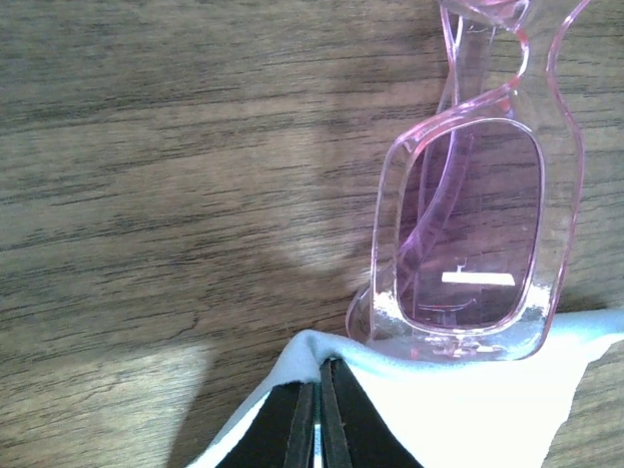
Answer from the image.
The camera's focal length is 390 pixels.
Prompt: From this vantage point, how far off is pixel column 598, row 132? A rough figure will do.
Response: It's 12cm away.

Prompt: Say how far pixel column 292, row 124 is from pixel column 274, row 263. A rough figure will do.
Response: Somewhere around 4cm.

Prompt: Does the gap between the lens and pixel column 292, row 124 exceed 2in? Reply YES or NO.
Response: YES

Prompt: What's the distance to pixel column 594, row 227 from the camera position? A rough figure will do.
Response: Approximately 13cm.

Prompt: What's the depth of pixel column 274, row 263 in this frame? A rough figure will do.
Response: The camera is 11cm from pixel column 274, row 263.

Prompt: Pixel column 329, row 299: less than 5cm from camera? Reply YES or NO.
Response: NO

